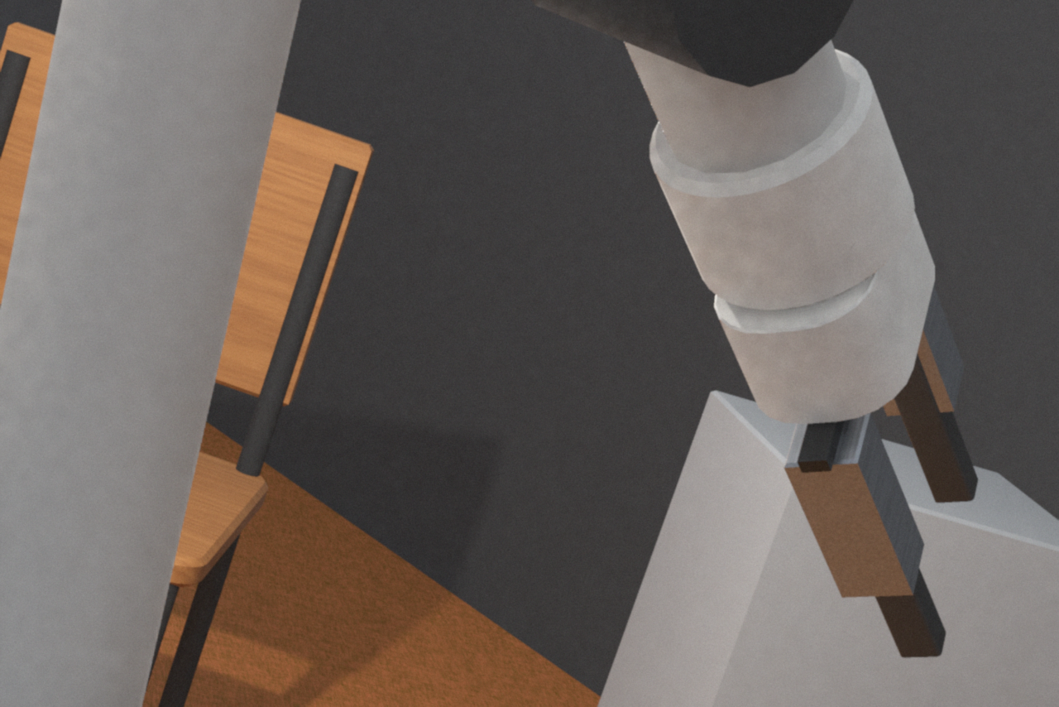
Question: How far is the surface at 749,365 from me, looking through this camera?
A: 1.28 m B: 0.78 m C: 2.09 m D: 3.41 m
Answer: B

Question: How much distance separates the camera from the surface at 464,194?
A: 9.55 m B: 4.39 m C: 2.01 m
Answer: B

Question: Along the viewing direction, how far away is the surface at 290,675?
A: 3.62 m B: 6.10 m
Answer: A

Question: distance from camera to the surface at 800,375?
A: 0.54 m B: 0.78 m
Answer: B

